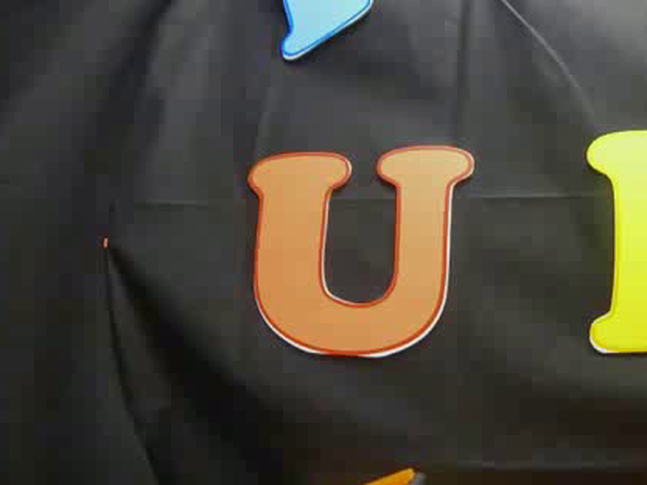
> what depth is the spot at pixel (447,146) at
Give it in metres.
0.608 metres
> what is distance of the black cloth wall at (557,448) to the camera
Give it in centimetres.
50.5 centimetres
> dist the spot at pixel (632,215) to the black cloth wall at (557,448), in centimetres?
33.9 centimetres
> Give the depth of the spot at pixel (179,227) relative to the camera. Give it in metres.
0.745 metres
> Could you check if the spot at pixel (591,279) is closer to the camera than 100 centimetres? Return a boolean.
true
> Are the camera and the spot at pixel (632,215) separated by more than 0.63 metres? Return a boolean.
false
